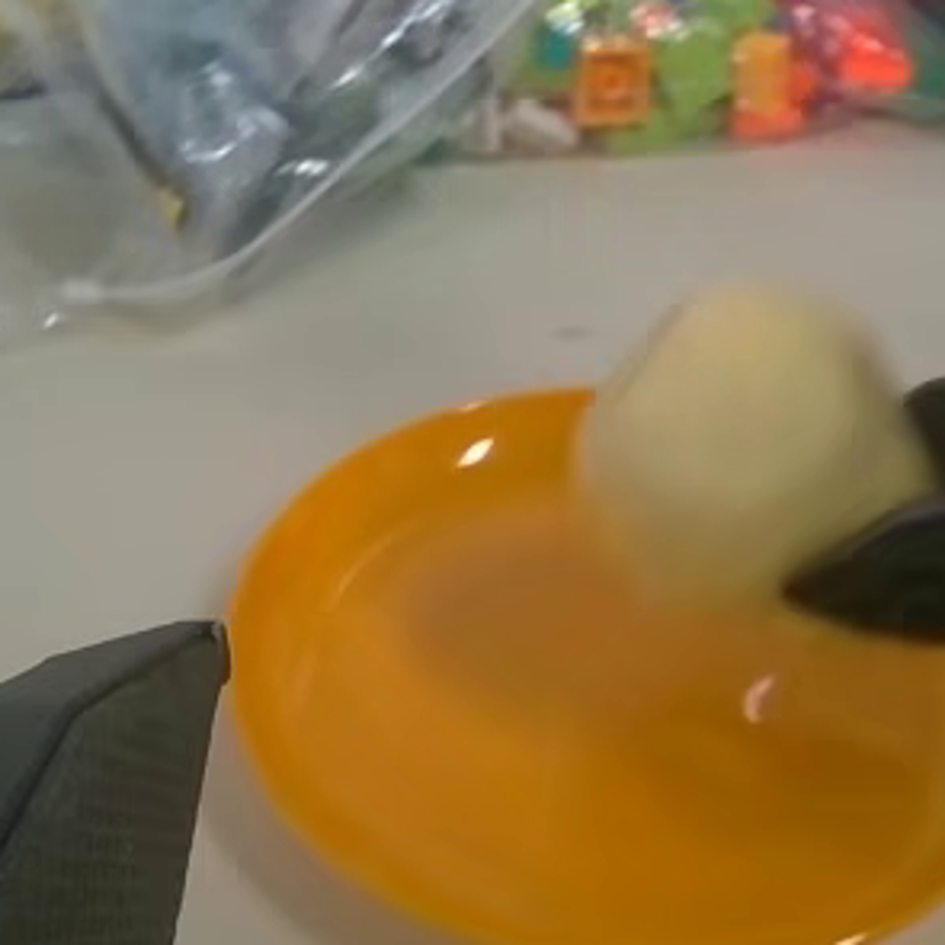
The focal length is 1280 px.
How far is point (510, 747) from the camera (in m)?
0.29
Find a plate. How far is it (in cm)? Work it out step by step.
Location: (360, 770)
Opposite edges: (267, 525), (940, 902)
Size in the image = √((940 − 267)² + (902 − 525)²) = 771 px
Physical size ≈ 18.3 cm
Depth = focal length × physical size / size in the image = 1280 × 18.3 / 771 = 30.4 cm
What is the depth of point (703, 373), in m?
0.26
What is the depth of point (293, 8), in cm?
45.7
